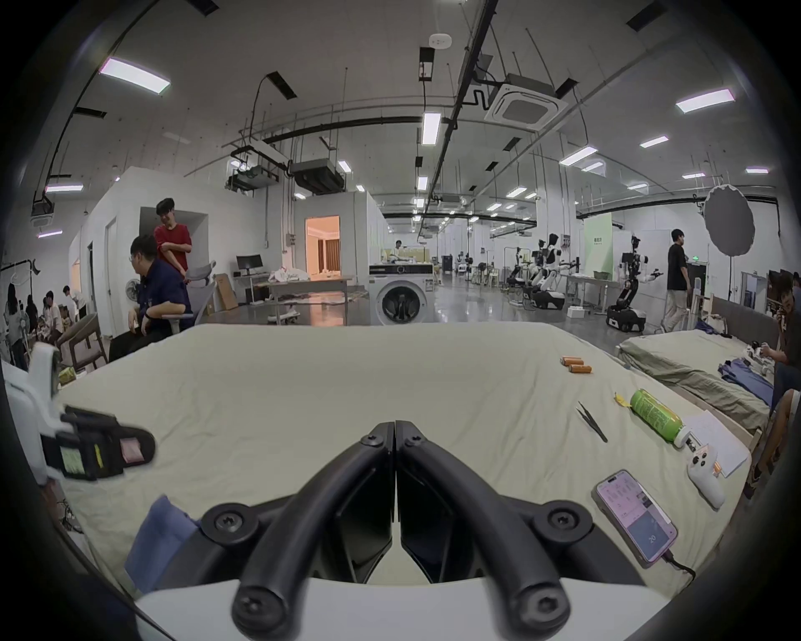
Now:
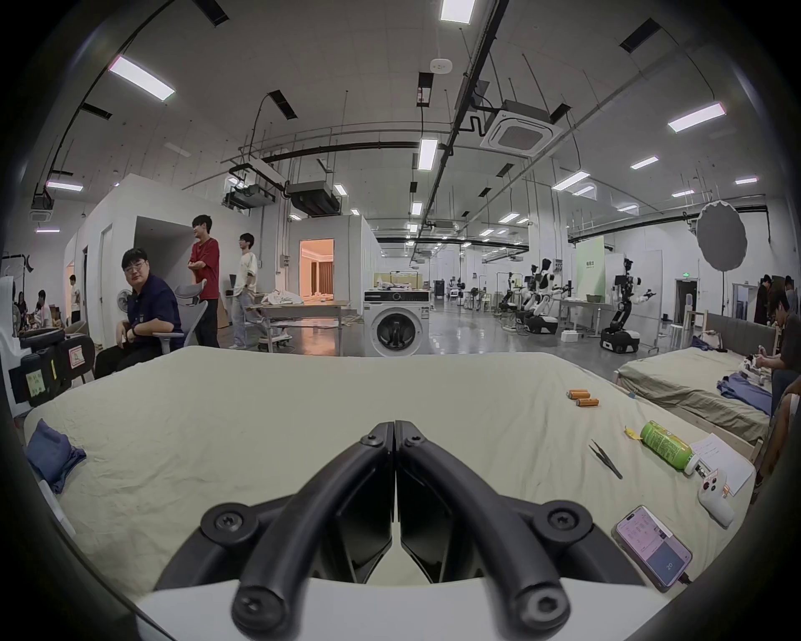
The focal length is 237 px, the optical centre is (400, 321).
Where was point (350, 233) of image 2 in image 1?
[356, 209]
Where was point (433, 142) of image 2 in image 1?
[437, 116]
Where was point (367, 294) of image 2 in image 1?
[371, 268]
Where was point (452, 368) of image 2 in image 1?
[450, 334]
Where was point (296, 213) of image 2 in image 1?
[301, 191]
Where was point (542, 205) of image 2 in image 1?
[550, 180]
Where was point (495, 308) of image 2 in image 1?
[503, 283]
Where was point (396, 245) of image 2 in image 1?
[403, 221]
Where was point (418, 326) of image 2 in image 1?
[423, 299]
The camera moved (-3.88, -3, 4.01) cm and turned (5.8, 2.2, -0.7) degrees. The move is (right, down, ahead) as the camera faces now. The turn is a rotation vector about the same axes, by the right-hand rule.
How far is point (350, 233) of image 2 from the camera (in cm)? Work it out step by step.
Match in image 1: (356, 209)
Lens distortion: too large to triangulate
Depth ≈ 672.5 cm
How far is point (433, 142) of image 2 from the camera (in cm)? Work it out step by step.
Match in image 1: (437, 116)
Lens distortion: too large to triangulate
Depth ≈ 330.0 cm
